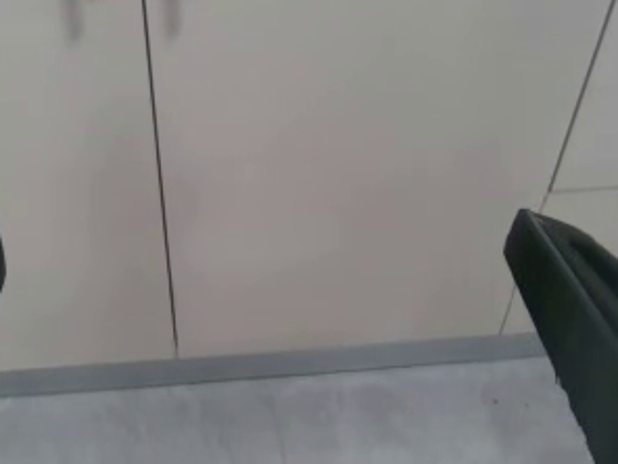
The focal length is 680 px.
> What's the distance from my viewpoint to the spot at pixel (x=11, y=352)? Don't use digits.
Seventy-six centimetres.
> Along the viewing direction, how far away is the spot at pixel (x=176, y=111)? Don't use digits.
Sixty-three centimetres.
> Compute the depth of the spot at pixel (x=293, y=130) in camera coordinates. Don't use digits.
Sixty-seven centimetres.
